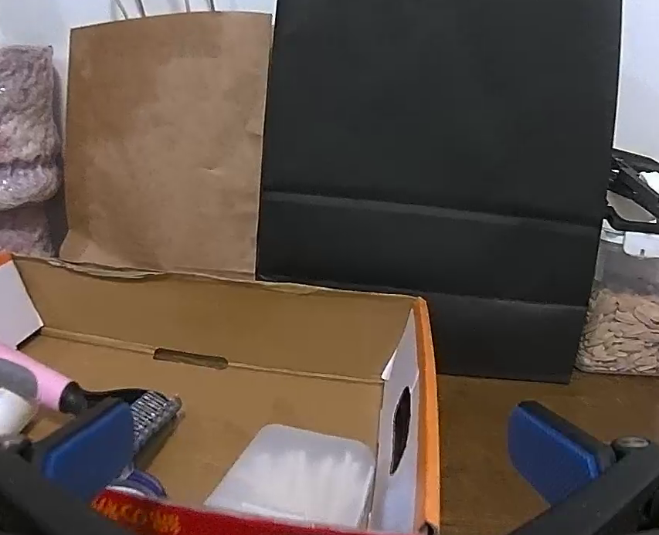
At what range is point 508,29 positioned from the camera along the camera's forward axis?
1.182 feet

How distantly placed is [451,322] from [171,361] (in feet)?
0.689

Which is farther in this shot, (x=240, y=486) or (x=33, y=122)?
(x=33, y=122)

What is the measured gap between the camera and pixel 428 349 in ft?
1.016

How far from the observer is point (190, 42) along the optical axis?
17.26 inches

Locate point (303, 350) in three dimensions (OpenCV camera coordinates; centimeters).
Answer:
(-1.9, 5.9, 40.6)

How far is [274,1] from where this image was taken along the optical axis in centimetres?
47.4

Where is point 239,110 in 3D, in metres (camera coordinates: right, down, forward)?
(-0.072, -0.126, 0.445)

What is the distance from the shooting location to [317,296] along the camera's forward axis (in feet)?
1.286

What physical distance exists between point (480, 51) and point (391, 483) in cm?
28.4

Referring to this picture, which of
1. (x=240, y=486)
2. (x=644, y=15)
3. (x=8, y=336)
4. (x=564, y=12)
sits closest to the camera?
(x=240, y=486)

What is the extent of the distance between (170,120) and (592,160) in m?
0.331

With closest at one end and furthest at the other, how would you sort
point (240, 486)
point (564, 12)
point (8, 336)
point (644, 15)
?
point (240, 486), point (564, 12), point (8, 336), point (644, 15)

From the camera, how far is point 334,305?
0.392 metres

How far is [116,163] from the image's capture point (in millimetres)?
472

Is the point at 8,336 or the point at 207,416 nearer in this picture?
the point at 207,416

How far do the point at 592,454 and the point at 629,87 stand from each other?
1.548ft

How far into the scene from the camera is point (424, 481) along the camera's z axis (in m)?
0.202

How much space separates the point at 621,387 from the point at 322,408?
0.242 meters

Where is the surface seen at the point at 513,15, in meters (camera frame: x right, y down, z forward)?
(0.128, -0.175, 0.357)

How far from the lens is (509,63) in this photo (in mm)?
366

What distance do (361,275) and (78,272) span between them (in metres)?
0.216

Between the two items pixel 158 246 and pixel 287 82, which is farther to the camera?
pixel 158 246
